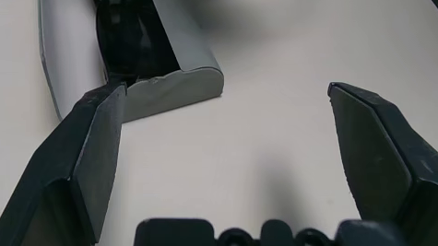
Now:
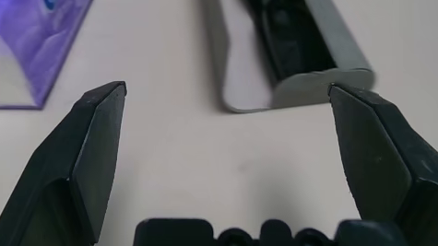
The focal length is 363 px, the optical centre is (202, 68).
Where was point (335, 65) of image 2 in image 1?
[178, 67]
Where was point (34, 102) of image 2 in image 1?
out of view
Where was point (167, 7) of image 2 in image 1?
[13, 24]
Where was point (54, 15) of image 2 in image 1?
out of view
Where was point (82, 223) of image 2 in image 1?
on the gripper
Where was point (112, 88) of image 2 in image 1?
on the gripper
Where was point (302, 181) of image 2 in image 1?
[151, 198]
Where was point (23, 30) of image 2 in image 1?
out of view
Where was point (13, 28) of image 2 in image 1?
out of view
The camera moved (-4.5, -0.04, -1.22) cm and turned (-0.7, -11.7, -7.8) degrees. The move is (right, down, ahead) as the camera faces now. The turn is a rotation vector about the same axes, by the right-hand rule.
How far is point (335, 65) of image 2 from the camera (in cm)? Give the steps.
Same point in image 1: (178, 67)
Lens distortion: small
With the camera's turn undone = (178, 67) rotated by (0.7, 11.7, 7.8) degrees = (253, 64)
Disparity in x = 253 - 335 = -82 px
Pixels from centre = 253 - 202 = 51 px
Depth = (focal length * move right - pixels from centre * move ahead) / disparity = (363 * (-4.5) - 51 * (-1.22)) / (-82) = (-1633.5 - (-62.22)) / (-82) = -1571.28 / (-82) = 19.2 cm
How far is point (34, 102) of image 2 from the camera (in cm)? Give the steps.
Same point in image 1: out of view, so can't triangulate
Estimated depth ≈ 21.5 cm
